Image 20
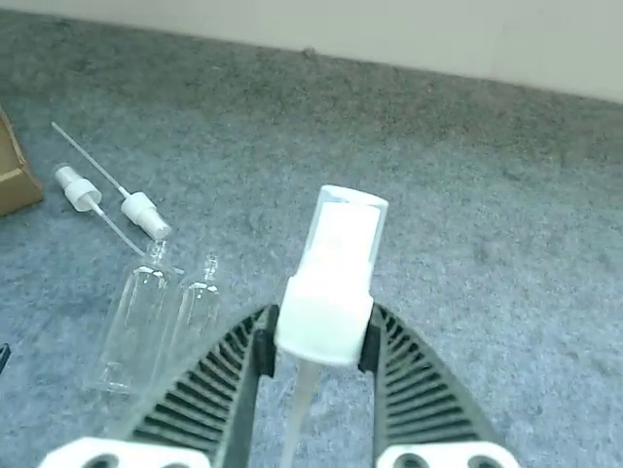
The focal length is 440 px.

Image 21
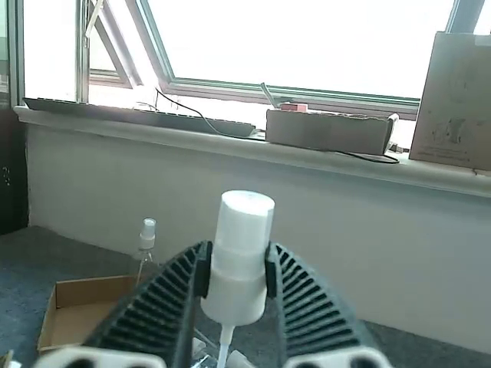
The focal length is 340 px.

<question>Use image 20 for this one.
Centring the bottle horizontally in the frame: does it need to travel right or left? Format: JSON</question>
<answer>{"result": "right"}</answer>
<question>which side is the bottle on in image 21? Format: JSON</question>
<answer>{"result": "left"}</answer>
